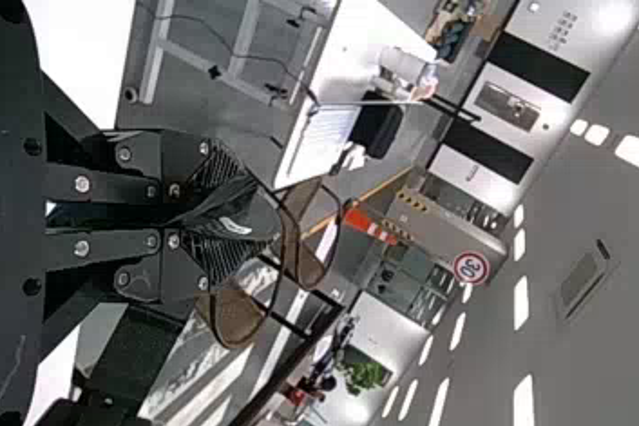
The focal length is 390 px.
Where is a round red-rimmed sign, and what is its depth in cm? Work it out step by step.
Pixel: (471, 263)
Endpoints: (453, 268), (489, 268)
Apparent size = 489 - 453 = 36 px
True size ≈ 44.5 cm
Distance from the camera = focal length · true size / apparent size = 390 · 44.5 / 36 = 482.1 cm
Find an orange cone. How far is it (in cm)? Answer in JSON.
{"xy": [357, 222], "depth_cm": 501.2}
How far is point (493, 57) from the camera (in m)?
8.815
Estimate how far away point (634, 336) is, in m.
2.719
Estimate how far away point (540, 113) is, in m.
8.808
